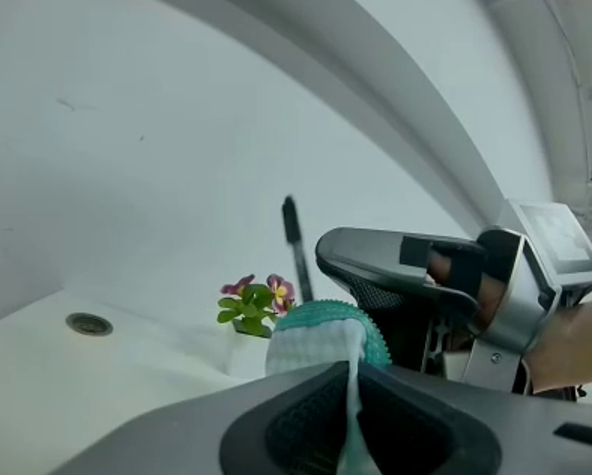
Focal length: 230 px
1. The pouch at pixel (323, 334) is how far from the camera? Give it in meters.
0.108
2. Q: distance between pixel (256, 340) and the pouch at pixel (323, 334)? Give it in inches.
8.6
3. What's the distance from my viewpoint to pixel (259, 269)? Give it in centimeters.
46.5
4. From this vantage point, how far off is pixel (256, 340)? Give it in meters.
0.295
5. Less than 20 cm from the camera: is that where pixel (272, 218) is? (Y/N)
N
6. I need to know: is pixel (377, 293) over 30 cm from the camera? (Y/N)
N
